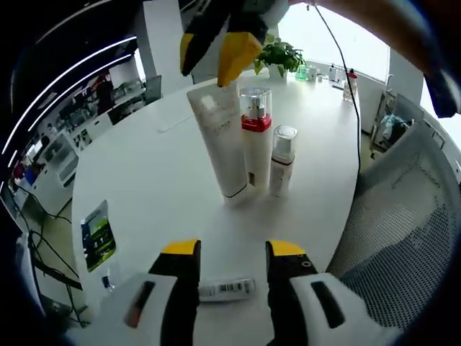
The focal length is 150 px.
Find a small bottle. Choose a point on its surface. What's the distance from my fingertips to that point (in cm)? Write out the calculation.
Where the fingertips would meet: pixel (230, 231), depth ≈ 12.4 cm
Small bottle: pixel (285, 133), depth ≈ 17.2 cm
Forward = object depth − fingertip depth = 17.2 − 12.4 = 4.8 cm
Right of the fingertips ≈ 6.6 cm
Down from the fingertips ≈ -9.8 cm
Distance = √(forward² + right² + down²) = √(4.8² + 6.6² + (-9.8)²) = 12.8 cm
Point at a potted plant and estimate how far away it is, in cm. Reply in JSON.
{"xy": [279, 55], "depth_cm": 76.1}
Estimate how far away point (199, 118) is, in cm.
13.5
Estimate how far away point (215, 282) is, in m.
0.144
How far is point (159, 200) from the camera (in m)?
0.274
